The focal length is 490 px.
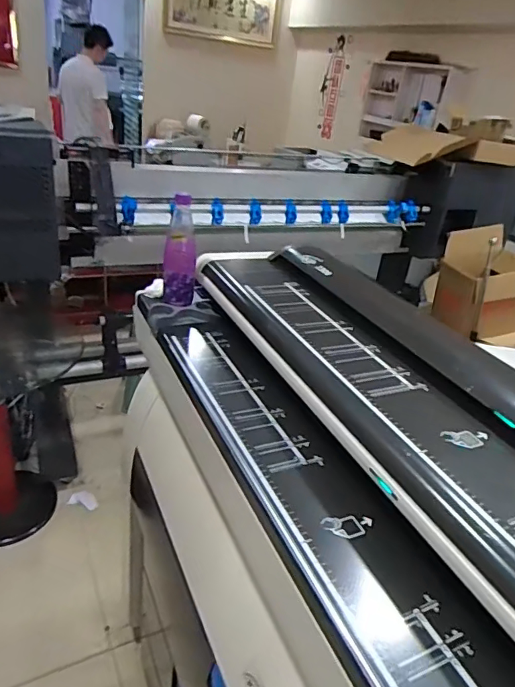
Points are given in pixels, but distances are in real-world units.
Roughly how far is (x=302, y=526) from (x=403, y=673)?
0.170 m

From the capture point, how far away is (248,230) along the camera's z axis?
2.157 metres

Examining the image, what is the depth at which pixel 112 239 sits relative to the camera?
2122 millimetres

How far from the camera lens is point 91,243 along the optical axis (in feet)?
6.989

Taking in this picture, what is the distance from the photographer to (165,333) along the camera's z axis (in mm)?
973

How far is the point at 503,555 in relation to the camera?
44.7 centimetres

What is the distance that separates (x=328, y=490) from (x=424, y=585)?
0.499ft

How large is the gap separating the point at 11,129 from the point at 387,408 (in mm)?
1969

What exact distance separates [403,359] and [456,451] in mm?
197

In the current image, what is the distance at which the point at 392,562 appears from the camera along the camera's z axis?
20.75 inches

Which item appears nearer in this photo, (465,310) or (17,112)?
(17,112)

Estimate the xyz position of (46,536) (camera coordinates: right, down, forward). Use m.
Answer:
(-0.908, 0.830, 2.113)

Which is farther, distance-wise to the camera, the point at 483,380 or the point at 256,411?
the point at 256,411

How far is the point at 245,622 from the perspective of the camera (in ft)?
2.365

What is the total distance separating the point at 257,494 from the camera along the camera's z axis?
61.0cm

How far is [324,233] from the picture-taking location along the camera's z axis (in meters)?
2.313

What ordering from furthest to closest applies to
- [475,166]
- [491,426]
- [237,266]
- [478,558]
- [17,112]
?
[475,166] > [17,112] > [237,266] > [491,426] > [478,558]

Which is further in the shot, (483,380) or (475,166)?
(475,166)

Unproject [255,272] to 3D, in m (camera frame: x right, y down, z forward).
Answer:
(-0.004, -0.151, 1.046)

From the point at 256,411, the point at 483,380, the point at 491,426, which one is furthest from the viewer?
the point at 256,411

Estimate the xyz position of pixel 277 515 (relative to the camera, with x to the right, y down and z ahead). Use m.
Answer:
(0.023, 0.203, 0.579)

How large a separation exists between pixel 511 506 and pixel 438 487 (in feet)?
0.226

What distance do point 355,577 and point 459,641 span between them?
0.106 metres
